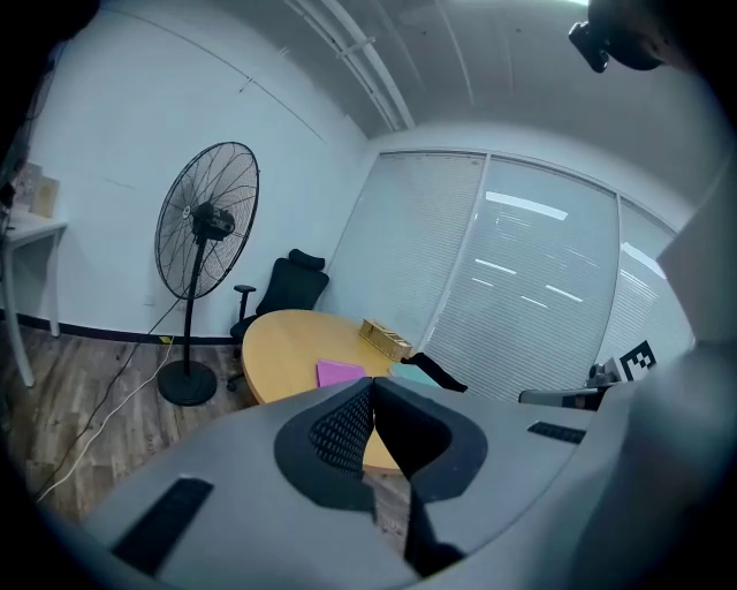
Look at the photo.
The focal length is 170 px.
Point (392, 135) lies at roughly 1.5 m from the camera.
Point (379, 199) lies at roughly 1.5 m from the camera.
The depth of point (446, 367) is 1.0 m.
